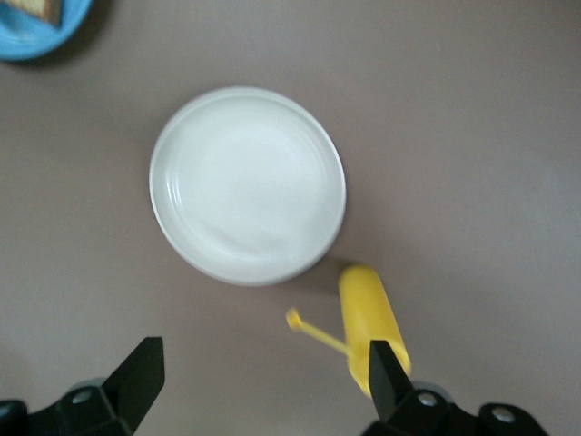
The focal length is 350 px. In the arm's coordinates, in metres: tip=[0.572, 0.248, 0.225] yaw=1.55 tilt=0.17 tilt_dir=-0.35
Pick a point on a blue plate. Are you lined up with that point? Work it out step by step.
Blue plate: pixel (27, 36)
Going straight down, the gripper lands at: (292, 219)
Gap right in the image ≈ -0.252 m
Gap up in the image ≈ 0.181 m
Image right, in the arm's axes = (cos(yaw), sin(yaw)) = (cos(1.55), sin(1.55)) = (0.021, 1.000)
Image up, in the arm's axes = (-sin(yaw), cos(yaw)) = (-1.000, 0.021)
Move = gap right · image right + gap up · image up = -0.252 · (0.021, 1.000) + 0.181 · (-1.000, 0.021) = (-0.186, -0.248) m
Target = tip + move = (0.572, 0.248) + (-0.186, -0.248) = (0.386, 0.000) m
Distance to move = √((-0.186)² + (-0.248)²) = 0.310 m
Lined up (within 0.02 m)? 0.310 ≥ 0.02, so no
